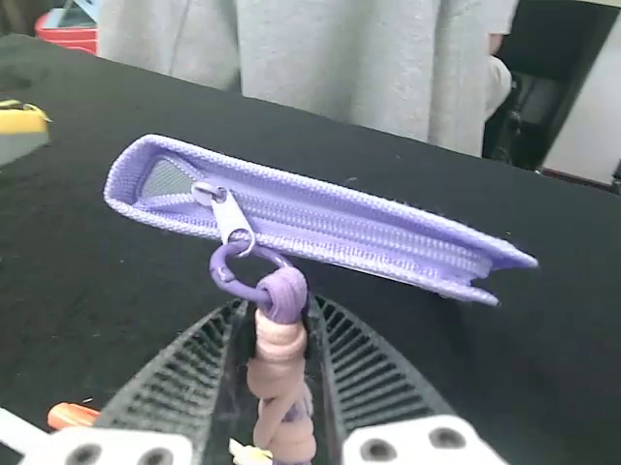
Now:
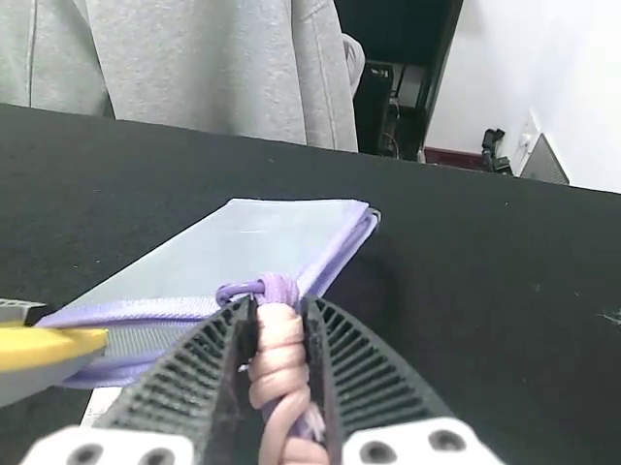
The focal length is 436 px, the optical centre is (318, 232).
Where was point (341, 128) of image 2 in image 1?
[466, 136]
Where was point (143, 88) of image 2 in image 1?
[274, 70]
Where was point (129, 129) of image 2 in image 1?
[259, 107]
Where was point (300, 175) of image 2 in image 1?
[424, 178]
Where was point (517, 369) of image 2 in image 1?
out of view
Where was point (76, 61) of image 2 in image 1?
[217, 36]
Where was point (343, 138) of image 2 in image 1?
[467, 145]
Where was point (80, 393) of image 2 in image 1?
hidden
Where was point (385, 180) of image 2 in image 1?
[520, 199]
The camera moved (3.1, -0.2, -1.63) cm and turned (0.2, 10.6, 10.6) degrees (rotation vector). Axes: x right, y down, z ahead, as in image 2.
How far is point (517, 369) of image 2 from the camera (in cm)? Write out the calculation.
Same point in image 1: out of view, so can't triangulate
Depth by eye ~ 27.9 cm
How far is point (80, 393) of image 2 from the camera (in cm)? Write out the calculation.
Same point in image 1: hidden, so can't triangulate
Depth by eye ~ 26.3 cm
